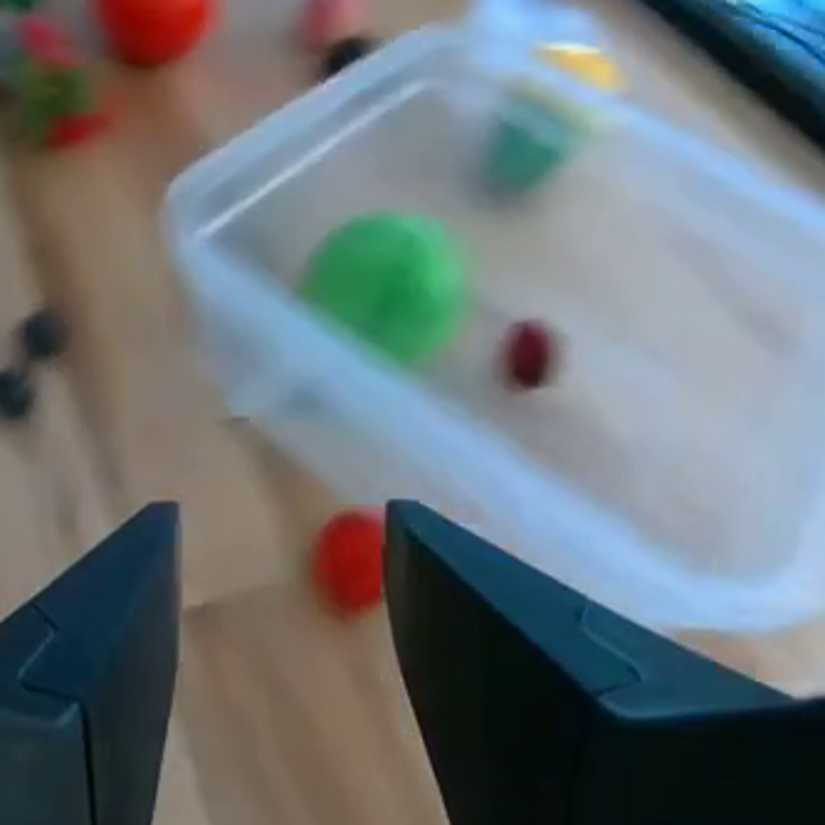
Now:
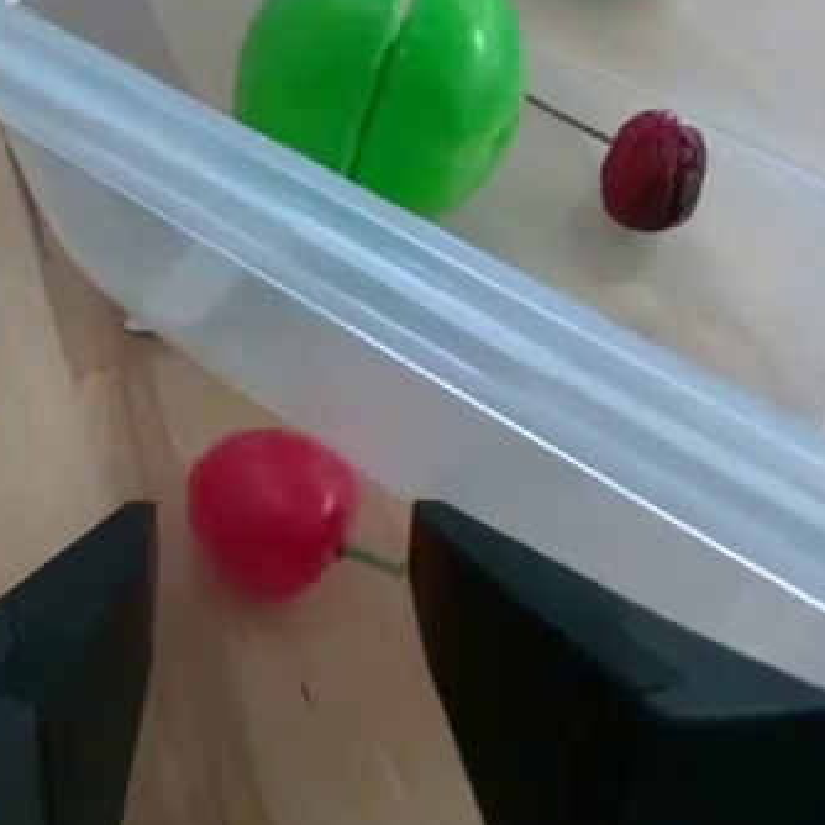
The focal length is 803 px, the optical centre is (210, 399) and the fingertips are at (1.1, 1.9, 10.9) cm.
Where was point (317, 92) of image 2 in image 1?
[352, 290]
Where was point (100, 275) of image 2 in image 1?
[218, 379]
